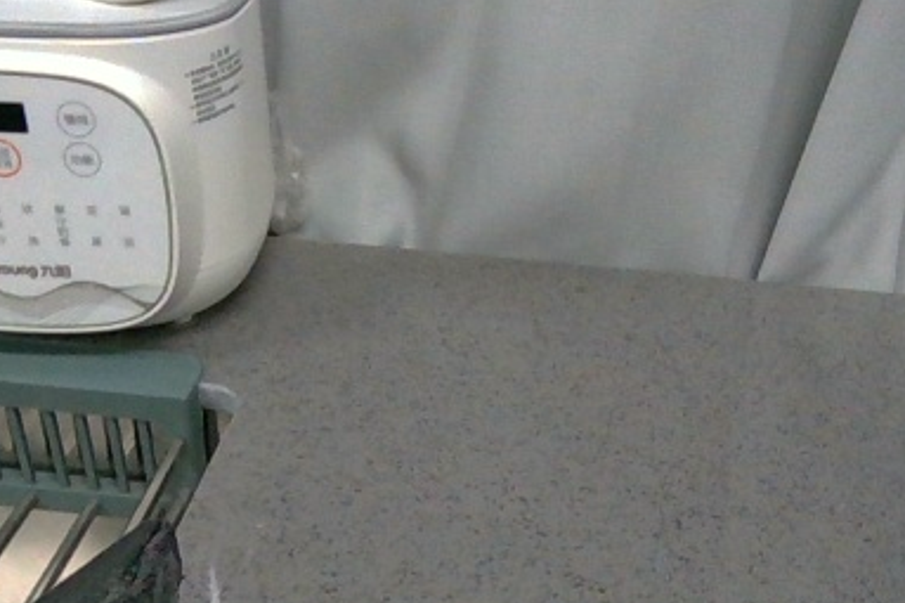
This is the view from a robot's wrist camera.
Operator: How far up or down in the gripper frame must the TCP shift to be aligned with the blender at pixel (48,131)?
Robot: Shift 5.0 centimetres down.
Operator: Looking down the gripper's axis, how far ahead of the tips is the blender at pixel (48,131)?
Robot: 35.8 centimetres ahead.
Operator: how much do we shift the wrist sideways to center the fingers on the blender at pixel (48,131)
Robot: Around 20.8 centimetres to the left.
